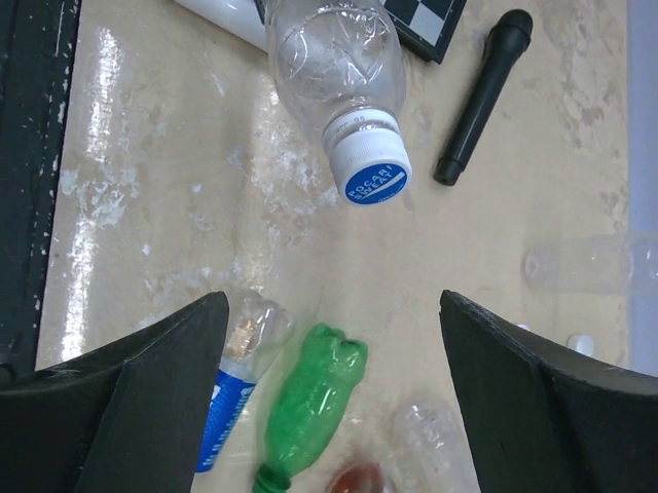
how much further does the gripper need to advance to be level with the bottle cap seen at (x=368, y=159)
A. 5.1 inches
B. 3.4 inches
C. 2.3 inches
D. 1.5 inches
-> D.
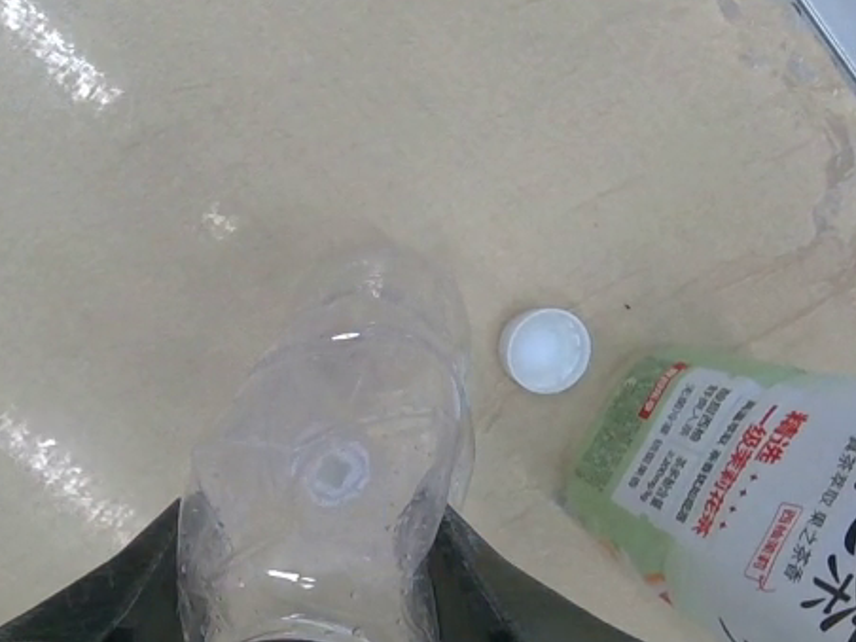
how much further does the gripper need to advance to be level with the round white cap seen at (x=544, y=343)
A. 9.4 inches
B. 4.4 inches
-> B.
